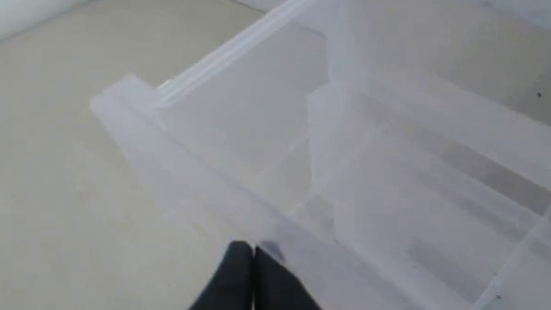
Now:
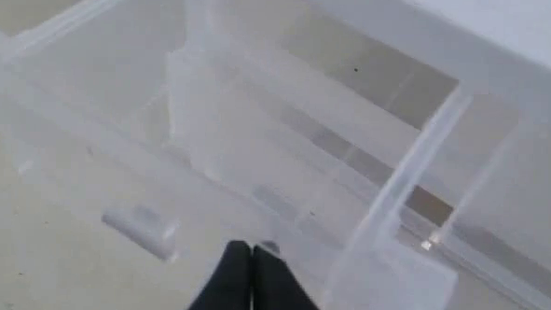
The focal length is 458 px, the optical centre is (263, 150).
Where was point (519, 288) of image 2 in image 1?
out of view
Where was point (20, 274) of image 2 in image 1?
out of view
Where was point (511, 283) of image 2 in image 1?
out of view
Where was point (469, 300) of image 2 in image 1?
out of view
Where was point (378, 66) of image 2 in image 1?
out of view
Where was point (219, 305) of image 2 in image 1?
on the gripper
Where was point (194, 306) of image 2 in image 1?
on the gripper
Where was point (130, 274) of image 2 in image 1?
out of view
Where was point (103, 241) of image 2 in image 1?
out of view
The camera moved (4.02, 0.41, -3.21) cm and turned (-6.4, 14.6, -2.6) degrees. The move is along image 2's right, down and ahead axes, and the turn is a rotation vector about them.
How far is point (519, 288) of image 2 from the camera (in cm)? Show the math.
In image 1: out of view, so can't triangulate
Depth ≈ 34.4 cm
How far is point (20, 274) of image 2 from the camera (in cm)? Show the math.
In image 1: out of view, so can't triangulate
Depth ≈ 32.6 cm
